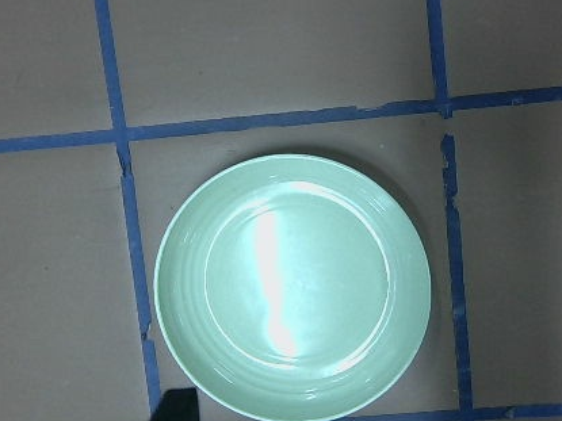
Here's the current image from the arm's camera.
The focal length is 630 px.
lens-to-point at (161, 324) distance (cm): 49.0
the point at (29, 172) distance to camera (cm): 50.2
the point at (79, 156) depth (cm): 49.4
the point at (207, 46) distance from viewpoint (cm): 46.6
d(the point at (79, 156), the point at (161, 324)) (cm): 14.3
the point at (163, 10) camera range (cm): 46.5
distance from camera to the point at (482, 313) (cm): 47.6
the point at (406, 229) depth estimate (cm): 46.4
